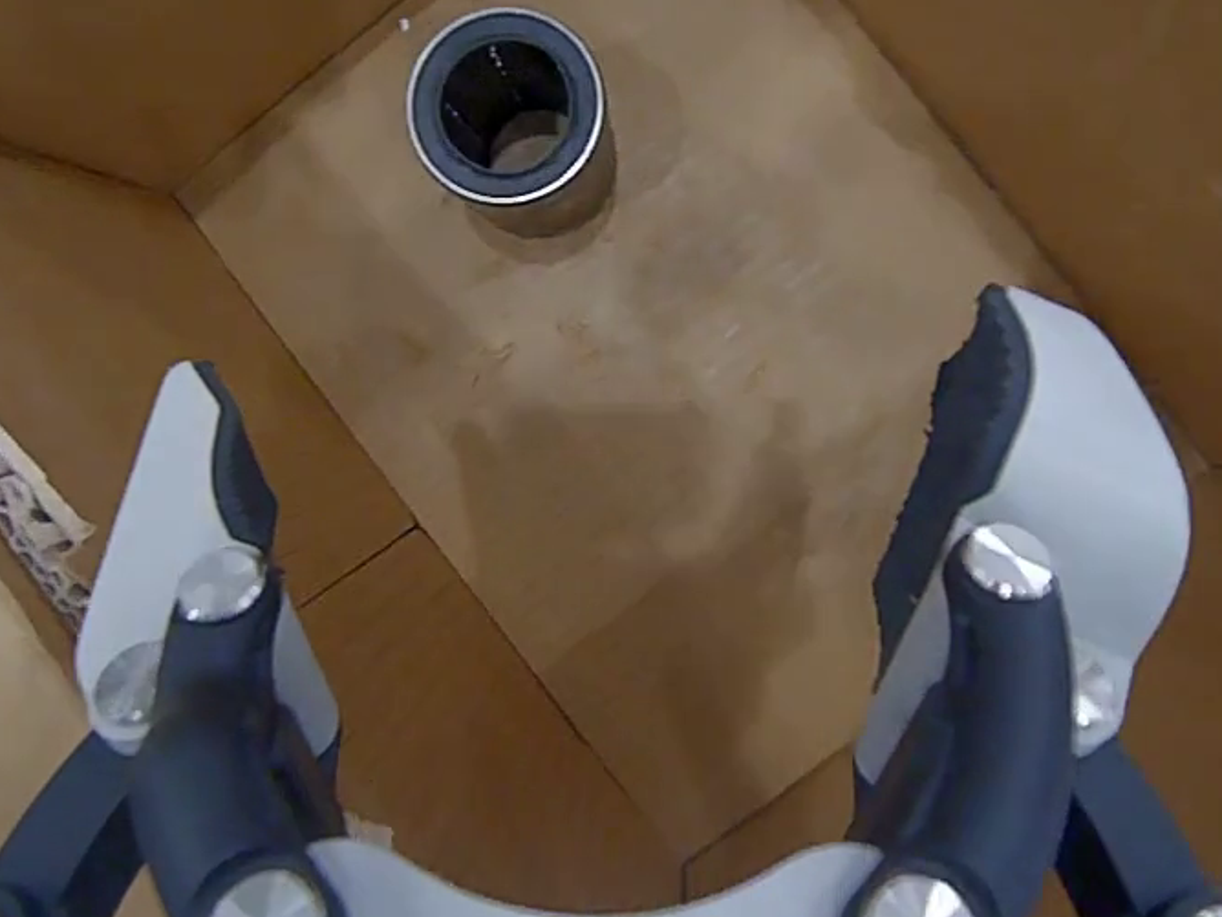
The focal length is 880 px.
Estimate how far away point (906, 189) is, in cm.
28.1
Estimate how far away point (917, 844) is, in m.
0.064
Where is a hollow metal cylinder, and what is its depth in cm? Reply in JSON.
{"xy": [511, 129], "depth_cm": 28.2}
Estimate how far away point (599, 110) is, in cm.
21.8
